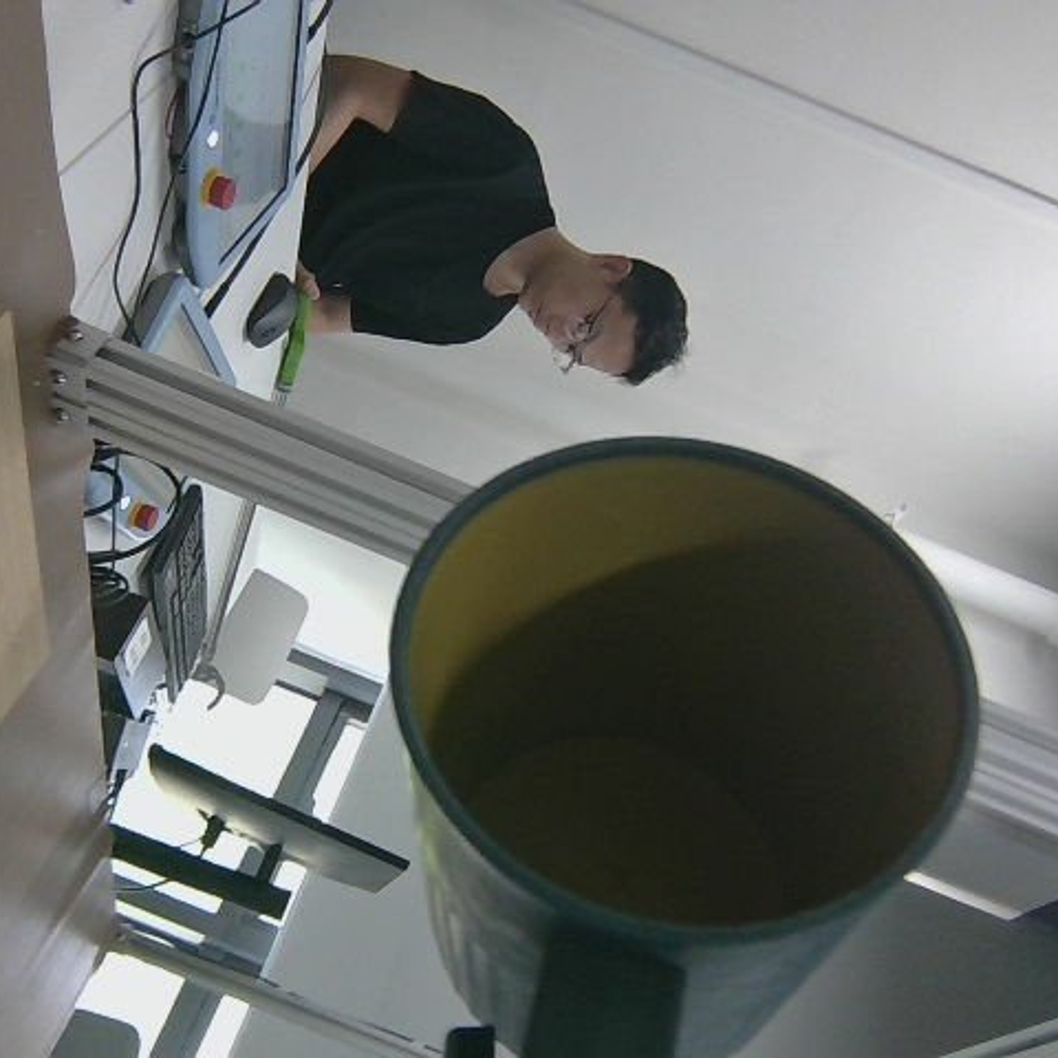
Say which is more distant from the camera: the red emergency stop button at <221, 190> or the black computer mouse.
Probably the black computer mouse.
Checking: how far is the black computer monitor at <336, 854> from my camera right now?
Roughly 119 centimeters from the viewpoint.
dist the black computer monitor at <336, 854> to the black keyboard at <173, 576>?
Around 42 centimeters.
